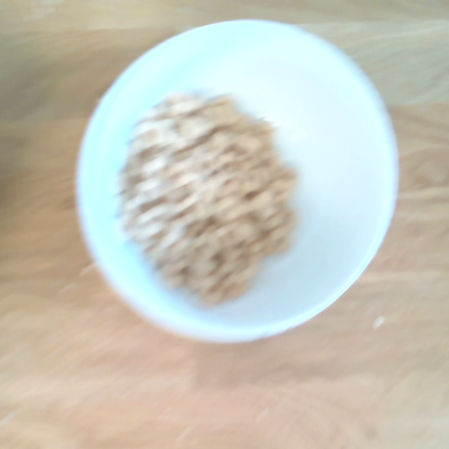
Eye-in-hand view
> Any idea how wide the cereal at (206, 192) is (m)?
0.096
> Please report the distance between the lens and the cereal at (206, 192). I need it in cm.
31.8
